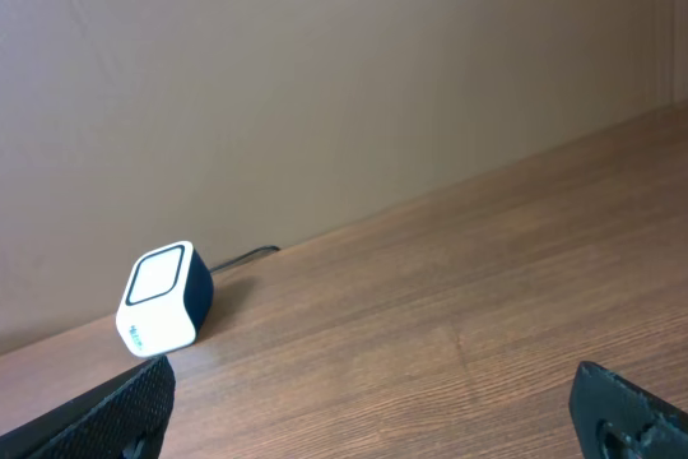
Input: Tell me the sideways distance I'd have to cover to line up with the white cube scanner at pixel (x=164, y=306).
(a) right by 23.8 cm (b) left by 23.8 cm
Output: (b) left by 23.8 cm
Input: Moving forward 10 cm along where it's aimed, does the hand stay short of the white cube scanner at pixel (x=164, y=306)?
(a) No (b) Yes
Output: (b) Yes
